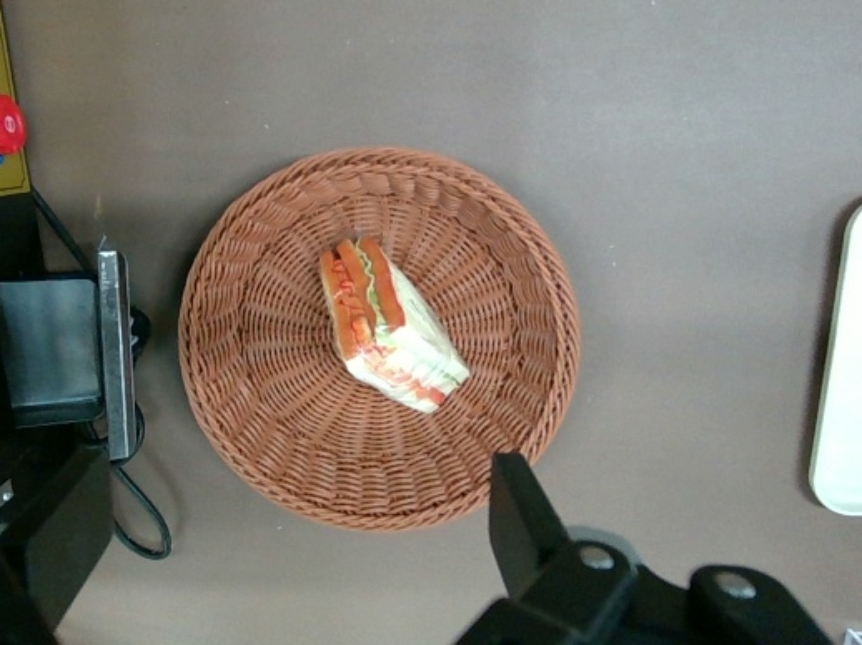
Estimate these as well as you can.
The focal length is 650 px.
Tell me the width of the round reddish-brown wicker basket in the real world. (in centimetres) 28.9
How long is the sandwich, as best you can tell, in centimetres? 14.4
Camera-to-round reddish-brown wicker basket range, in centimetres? 52.7
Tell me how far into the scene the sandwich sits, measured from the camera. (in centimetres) 39.4
